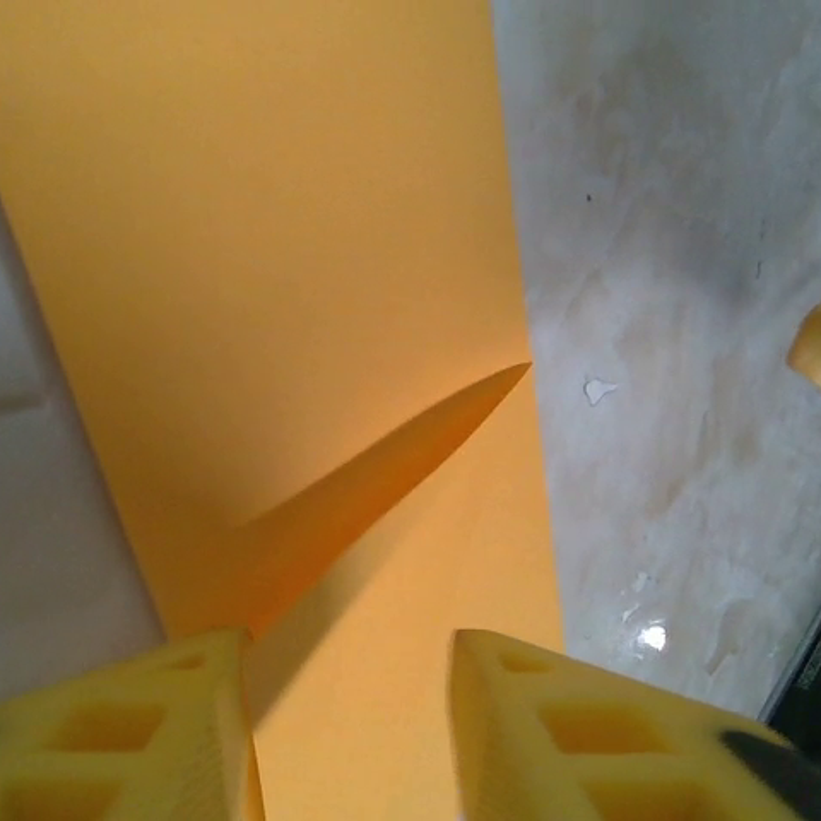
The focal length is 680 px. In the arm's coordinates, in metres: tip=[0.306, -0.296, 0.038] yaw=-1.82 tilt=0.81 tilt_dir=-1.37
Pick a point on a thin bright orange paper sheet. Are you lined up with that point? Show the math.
Thin bright orange paper sheet: pixel (274, 257)
Going straight down, the gripper lands at: (258, 612)
Gap right in the picture ≈ 0.003 m
Gap up in the picture ≈ 0.057 m
Picture right, in the arm's axes = (cos(yaw), sin(yaw)) = (cos(-1.82), sin(-1.82)) = (-0.247, -0.969)
Picture up, in the arm's axes = (-sin(yaw), cos(yaw)) = (0.969, -0.247)
Move = gap right × picture right + gap up × picture up = 0.003 × (-0.247, -0.969) + 0.057 × (0.969, -0.247) = (0.054, -0.017) m
Target = tip + move = (0.306, -0.296) + (0.054, -0.017) = (0.360, -0.313) m
Distance to move = √(0.054² + (-0.017)²) = 0.057 m
Lined up (within 0.02 m)? 0.057 ≥ 0.02, so no
